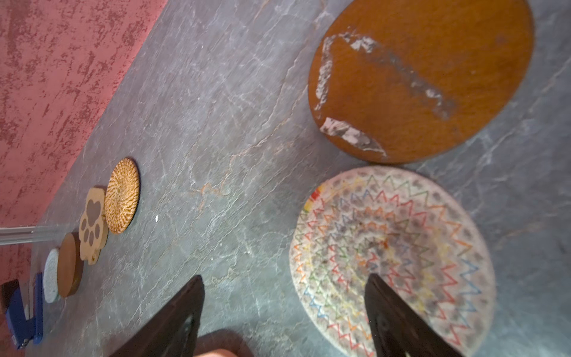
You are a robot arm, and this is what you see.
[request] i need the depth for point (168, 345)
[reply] about 6.8 cm
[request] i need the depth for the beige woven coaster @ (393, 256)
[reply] about 11.6 cm
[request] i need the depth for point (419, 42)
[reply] about 11.2 cm
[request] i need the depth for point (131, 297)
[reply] about 26.3 cm
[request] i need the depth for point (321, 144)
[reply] about 14.8 cm
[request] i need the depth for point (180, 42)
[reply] about 27.2 cm
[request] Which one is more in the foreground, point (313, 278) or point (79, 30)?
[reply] point (313, 278)
